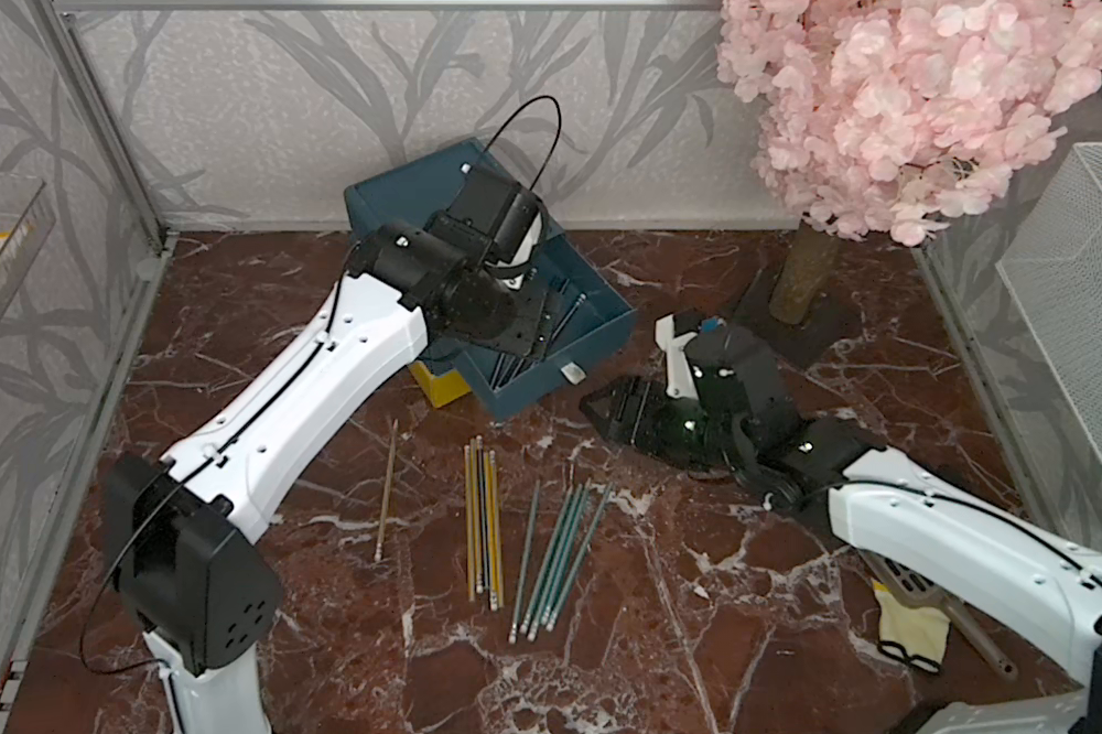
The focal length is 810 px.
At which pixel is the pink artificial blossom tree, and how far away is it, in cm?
(903, 34), 62.7 cm
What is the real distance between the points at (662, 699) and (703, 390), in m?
0.364
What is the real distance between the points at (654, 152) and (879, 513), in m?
0.726
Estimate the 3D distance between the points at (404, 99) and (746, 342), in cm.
64.1
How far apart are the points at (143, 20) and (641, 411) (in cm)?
77.7
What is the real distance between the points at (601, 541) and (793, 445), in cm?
36.2
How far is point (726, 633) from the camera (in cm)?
85.7
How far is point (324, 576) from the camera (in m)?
0.893
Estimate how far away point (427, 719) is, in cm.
80.3
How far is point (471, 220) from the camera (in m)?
0.620
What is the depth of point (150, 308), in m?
1.152
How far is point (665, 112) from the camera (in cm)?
112.8
